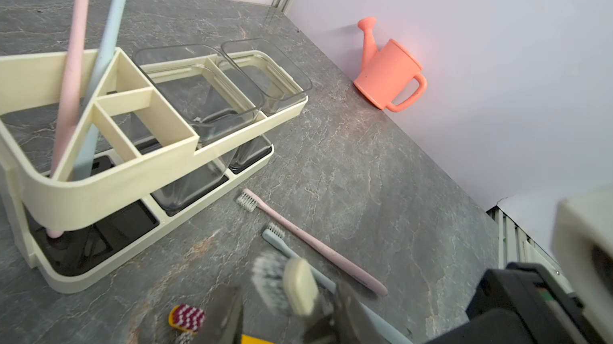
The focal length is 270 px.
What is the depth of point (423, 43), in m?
0.605
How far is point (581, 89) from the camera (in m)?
0.488
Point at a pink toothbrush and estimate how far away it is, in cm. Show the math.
Location: (247, 199)
Edge pixels: (241, 194), (383, 295)
Size in pixels = √((383 − 241)² + (295 − 194)²) = 174 px
True size ≈ 18.1 cm
Distance from the camera = focal length × true size / size in pixels = 270 × 18.1 / 174 = 28.1 cm
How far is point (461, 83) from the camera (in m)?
0.584
